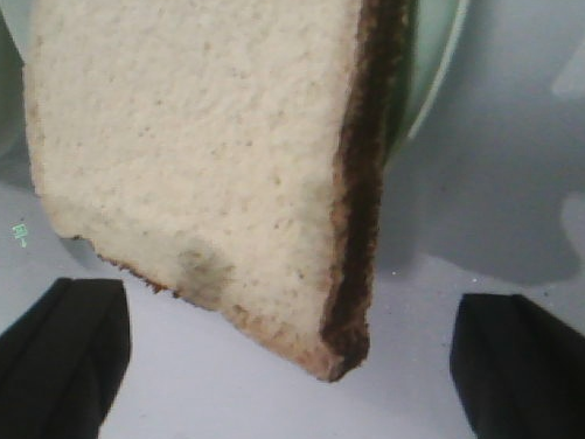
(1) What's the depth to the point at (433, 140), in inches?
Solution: 5.8 in.
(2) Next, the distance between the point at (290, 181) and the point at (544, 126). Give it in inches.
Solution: Best guess: 2.3 in.
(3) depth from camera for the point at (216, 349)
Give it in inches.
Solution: 10.2 in.
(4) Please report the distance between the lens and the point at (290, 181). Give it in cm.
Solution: That's 13.1 cm.
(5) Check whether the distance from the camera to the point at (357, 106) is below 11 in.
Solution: yes
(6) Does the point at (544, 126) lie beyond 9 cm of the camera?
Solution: yes
